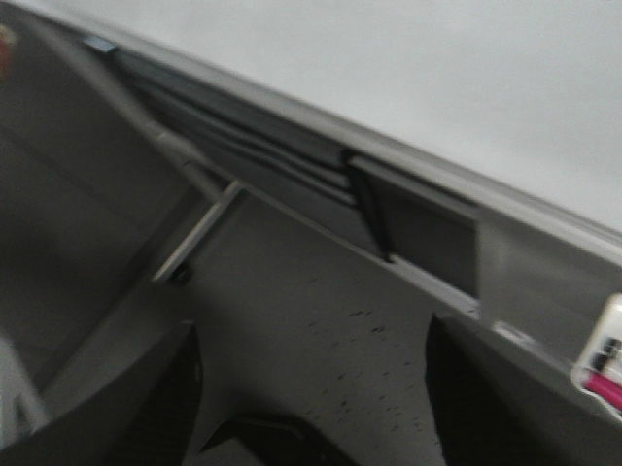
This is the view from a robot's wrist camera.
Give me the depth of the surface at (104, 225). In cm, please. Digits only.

115.6

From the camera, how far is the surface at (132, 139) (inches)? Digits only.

42.3

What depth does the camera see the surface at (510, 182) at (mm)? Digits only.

285

